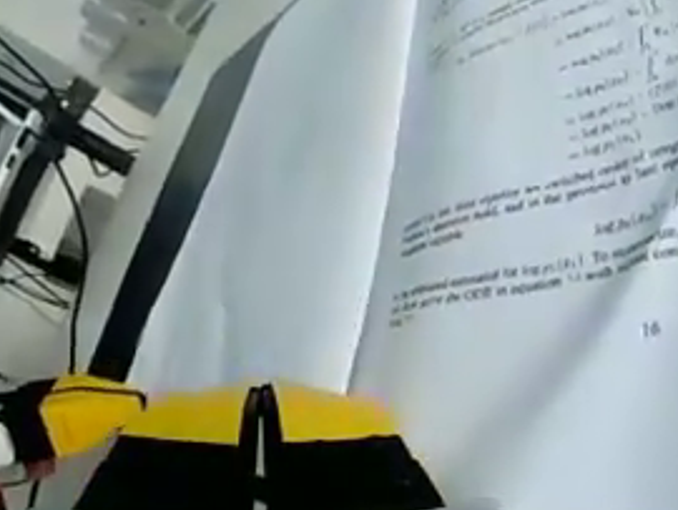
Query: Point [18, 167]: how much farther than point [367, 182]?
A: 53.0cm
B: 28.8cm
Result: B
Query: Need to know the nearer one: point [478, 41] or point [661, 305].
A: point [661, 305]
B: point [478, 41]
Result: A
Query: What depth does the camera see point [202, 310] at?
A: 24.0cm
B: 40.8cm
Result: A
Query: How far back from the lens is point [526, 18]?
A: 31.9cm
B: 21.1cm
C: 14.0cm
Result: C
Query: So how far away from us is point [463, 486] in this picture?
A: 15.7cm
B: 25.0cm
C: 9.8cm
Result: C
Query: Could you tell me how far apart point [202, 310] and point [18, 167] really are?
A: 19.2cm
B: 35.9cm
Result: B
